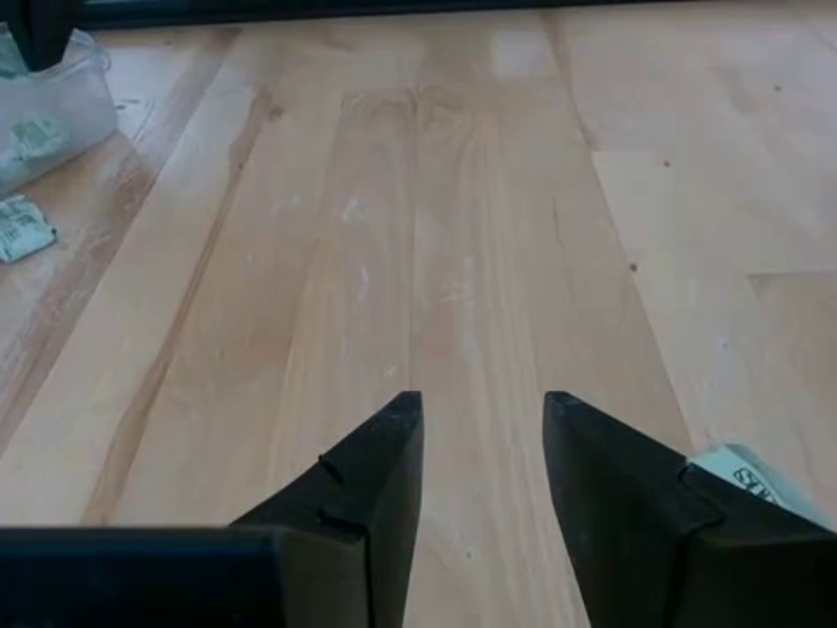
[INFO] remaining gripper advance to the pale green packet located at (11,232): 0.173 m
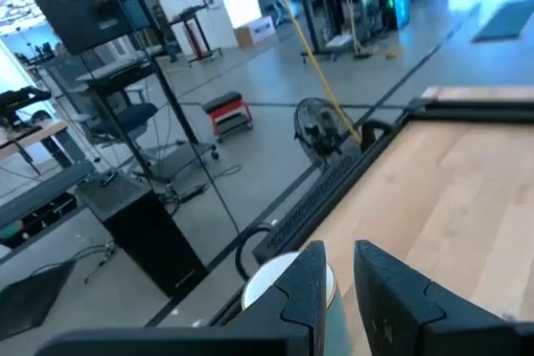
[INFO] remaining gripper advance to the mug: 0.170 m
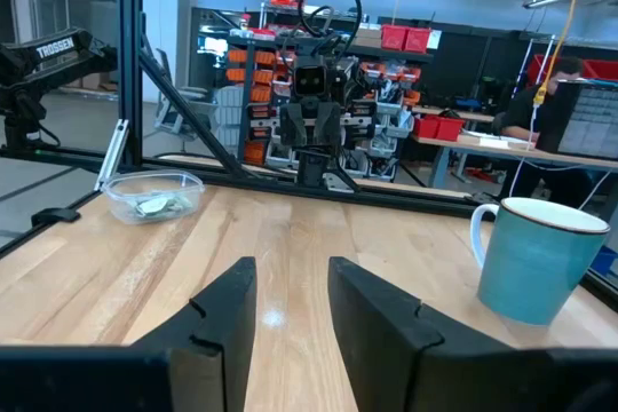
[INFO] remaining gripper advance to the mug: 0.234 m
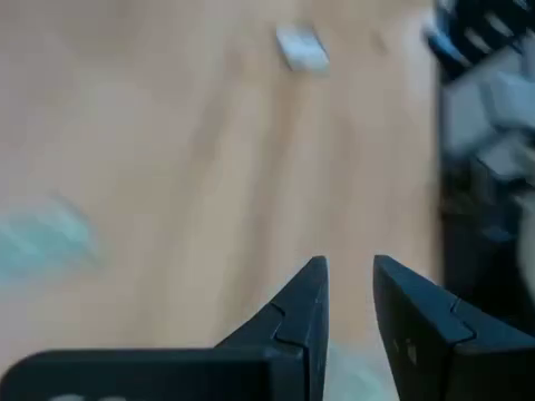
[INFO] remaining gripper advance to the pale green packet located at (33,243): 0.076 m
